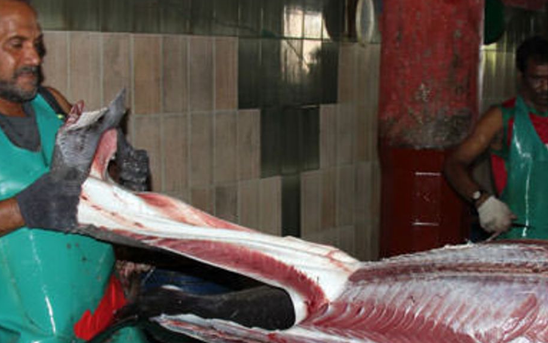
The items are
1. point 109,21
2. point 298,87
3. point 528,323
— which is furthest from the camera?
point 298,87

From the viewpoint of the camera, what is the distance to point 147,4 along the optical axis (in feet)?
15.3

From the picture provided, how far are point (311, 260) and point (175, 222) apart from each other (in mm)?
341

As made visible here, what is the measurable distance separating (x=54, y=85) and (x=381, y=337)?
2578mm

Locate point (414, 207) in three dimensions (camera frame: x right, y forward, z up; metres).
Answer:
(0.95, 5.92, -0.25)

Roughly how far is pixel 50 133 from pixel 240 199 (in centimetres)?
272

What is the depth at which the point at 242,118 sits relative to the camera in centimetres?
536

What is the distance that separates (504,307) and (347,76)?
4.56m

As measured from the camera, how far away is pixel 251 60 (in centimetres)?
543

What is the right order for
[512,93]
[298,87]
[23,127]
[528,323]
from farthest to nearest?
[512,93] > [298,87] > [23,127] > [528,323]

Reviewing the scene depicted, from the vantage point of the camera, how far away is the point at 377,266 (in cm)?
218

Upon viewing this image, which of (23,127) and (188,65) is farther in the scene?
(188,65)

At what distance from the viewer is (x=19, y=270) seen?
2537 mm

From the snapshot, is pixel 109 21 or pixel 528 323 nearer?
pixel 528 323

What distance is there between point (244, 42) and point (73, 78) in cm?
142

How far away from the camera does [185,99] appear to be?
4.91m

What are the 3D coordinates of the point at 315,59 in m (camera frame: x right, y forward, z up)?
(0.28, 6.04, 0.76)

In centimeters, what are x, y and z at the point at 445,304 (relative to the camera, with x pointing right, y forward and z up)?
(40, 201, -31)

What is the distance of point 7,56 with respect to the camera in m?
2.62

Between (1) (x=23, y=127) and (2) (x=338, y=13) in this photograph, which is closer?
(1) (x=23, y=127)

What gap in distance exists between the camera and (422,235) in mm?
5936

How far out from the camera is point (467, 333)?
6.42 ft

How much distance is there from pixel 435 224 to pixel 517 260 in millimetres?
3857
